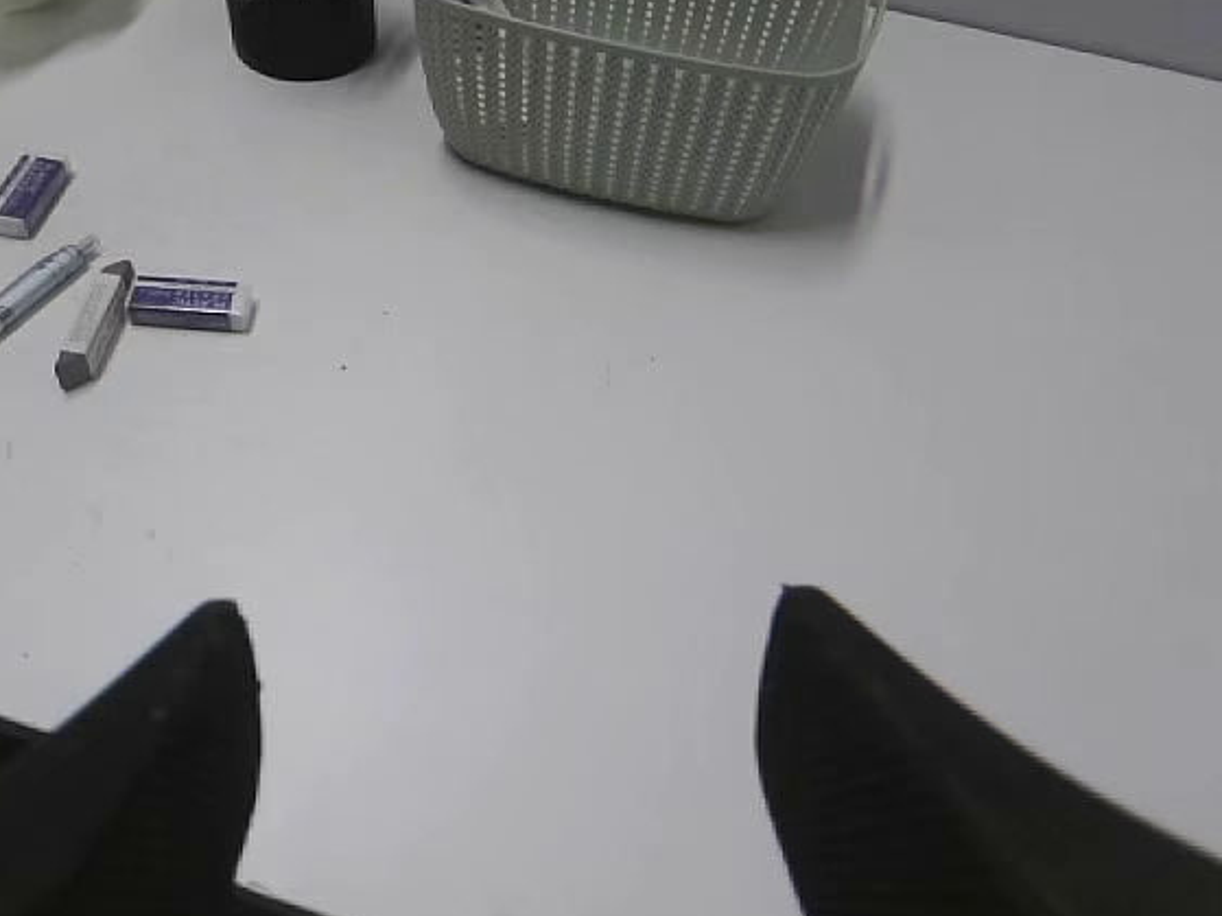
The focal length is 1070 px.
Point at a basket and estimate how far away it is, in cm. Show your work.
Pixel: (635, 103)
Opposite edges: (429, 97), (851, 97)
Size in the image = 851 − 429 = 422 px
Real size ≈ 19.0 cm
Distance = focal length × real size / size in the image = 1070 × 19.0 / 422 = 48.2 cm
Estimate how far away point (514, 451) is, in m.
0.42
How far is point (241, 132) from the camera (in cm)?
53.6
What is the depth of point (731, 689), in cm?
36.5
